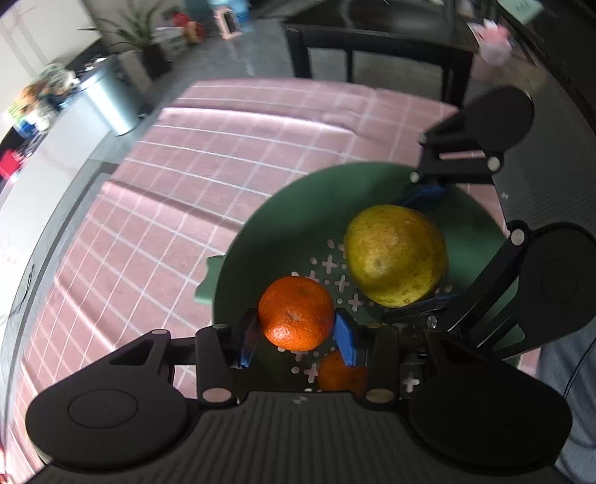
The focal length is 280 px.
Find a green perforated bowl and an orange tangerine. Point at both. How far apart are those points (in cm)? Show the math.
Green perforated bowl: at (298, 209), depth ~ 19.8 cm
Orange tangerine: at (296, 314), depth ~ 12.2 cm
Offset across the image ~ 5.7 cm
Depth offset = 19.8 - 12.2 = 7.6 cm
Distance = sqrt(offset across the image**2 + depth offset**2) = sqrt(5.7**2 + 7.6**2) = 9.5 cm
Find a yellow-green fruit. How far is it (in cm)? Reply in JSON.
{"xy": [395, 255], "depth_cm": 13.5}
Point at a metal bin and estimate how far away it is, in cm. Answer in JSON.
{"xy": [108, 101], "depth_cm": 95.9}
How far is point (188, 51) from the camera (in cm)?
152.0
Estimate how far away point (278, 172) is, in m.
0.292
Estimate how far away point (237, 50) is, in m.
1.364
